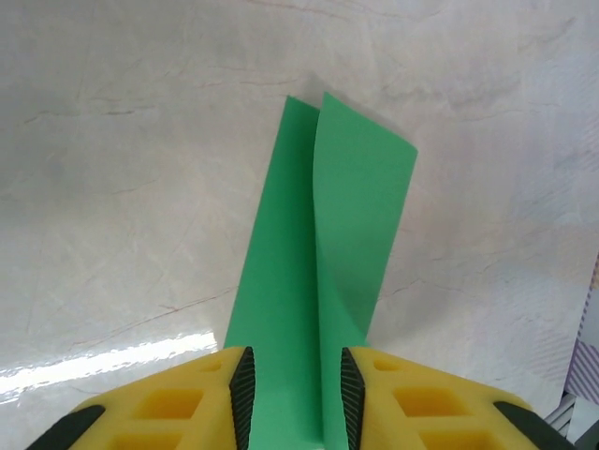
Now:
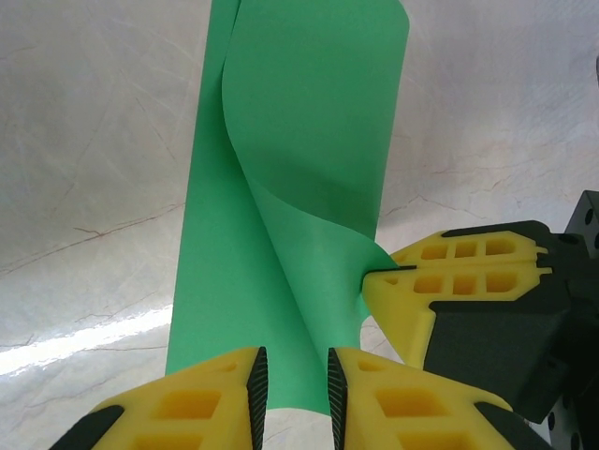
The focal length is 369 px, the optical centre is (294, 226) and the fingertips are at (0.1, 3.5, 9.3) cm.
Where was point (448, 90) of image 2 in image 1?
[448, 193]
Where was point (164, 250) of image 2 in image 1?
[218, 322]
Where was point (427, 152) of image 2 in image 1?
[428, 243]
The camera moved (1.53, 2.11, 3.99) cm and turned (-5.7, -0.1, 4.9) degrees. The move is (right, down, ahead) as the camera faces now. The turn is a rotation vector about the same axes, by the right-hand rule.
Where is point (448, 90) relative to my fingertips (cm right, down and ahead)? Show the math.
Match in image 1: (448, 193)
Lens distortion: small
Without the rotation = (448, 193) rotated by (5.7, 0.1, -4.9) degrees = (446, 142)
Disparity in y = 142 - 90 = 52 px
Pixels from centre = 142 - 226 = -84 px
Depth = (focal length · move down - pixels from centre · move ahead) / disparity = (369 · 2.11 - (-84) · 3.99) / 52 = (778.59 - (-335.16)) / 52 = 1113.75 / 52 = 21.4 cm
Right of the camera = (x - centre x) · depth / focal length = (448 - 294) · 21.4 / 369 = 8.9 cm
Down from the camera = (y - centre y) · depth / focal length = (90 - 226) · 21.4 / 369 = -7.9 cm
From the fingertips = (right, down, depth) - fingertips = (8.9, -7.9, 21.4) - (0.1, 3.5, 9.3) = (8.8, -11.4, 12.1) cm
Between the fingers? no
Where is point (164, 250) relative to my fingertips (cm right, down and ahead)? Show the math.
Match in image 1: (218, 322)
Lens distortion: small
Without the rotation = (218, 322) rotated by (5.7, 0.1, -4.9) degrees = (227, 290)
Disparity in x = 227 - 164 = 63 px
Pixels from centre = 227 - 294 = -67 px
Depth = (focal length · move right - pixels from centre · move ahead) / disparity = (369 · 1.53 - (-67) · 3.99) / 63 = (564.57 - (-267.33)) / 63 = 831.9 / 63 = 13.2 cm
Right of the camera = (x - centre x) · depth / focal length = (164 - 294) · 13.2 / 369 = -4.7 cm
Down from the camera = (y - centre y) · depth / focal length = (250 - 226) · 13.2 / 369 = 0.9 cm
From the fingertips = (right, down, depth) - fingertips = (-4.7, 0.9, 13.2) - (0.1, 3.5, 9.3) = (-4.8, -2.6, 3.9) cm
Between the fingers? no
